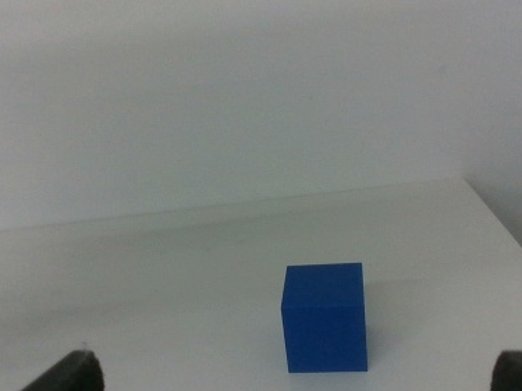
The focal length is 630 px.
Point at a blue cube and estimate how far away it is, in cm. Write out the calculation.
Position in the image: (325, 319)
Edge pixels: (321, 265), (326, 372)
Apparent size = √((326 - 321)² + (372 - 265)²) = 107 px
Physical size ≈ 6.7 cm
Depth = focal length · physical size / apparent size = 630 · 6.7 / 107 = 39.4 cm
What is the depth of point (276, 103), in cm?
59.6
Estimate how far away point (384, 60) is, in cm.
58.1
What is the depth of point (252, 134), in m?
0.61
